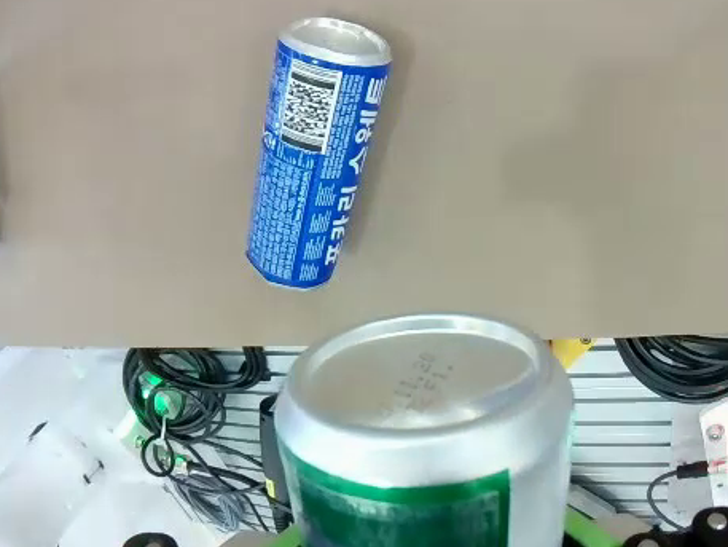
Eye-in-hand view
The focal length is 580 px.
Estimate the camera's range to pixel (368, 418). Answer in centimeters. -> 8
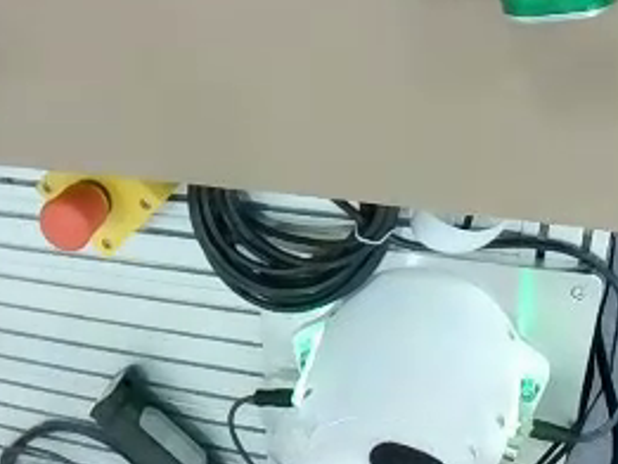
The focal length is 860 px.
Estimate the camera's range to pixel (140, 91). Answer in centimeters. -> 44
